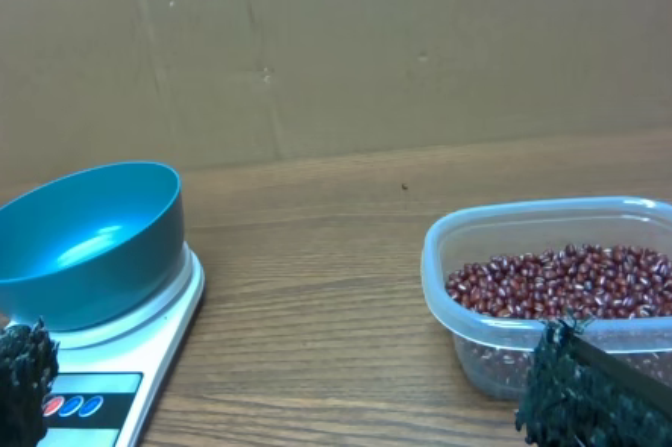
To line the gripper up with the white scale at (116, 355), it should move 127 millimeters to the left and 187 millimeters down.
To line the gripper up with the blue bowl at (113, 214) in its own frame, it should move 171 millimeters to the left and 152 millimeters down.
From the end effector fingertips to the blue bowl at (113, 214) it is 395 millimeters.
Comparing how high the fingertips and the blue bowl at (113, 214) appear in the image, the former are lower.
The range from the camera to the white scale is 341 millimeters.
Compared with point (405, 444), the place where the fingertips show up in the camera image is higher.
